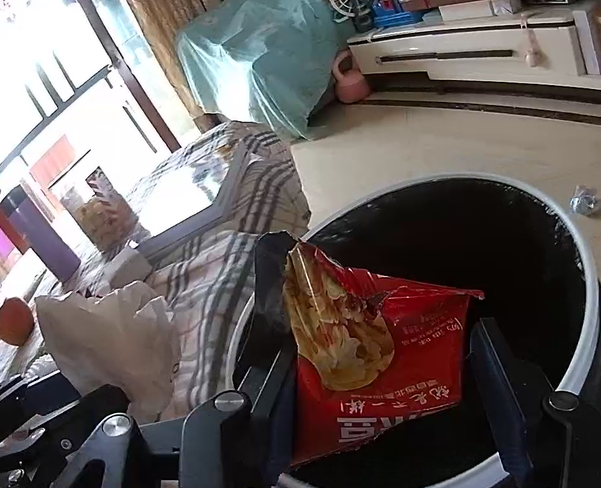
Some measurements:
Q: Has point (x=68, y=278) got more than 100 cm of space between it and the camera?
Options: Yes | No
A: No
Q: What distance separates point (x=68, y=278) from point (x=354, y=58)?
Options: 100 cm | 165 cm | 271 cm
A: 165 cm
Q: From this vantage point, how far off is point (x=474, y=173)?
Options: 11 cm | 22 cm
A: 22 cm
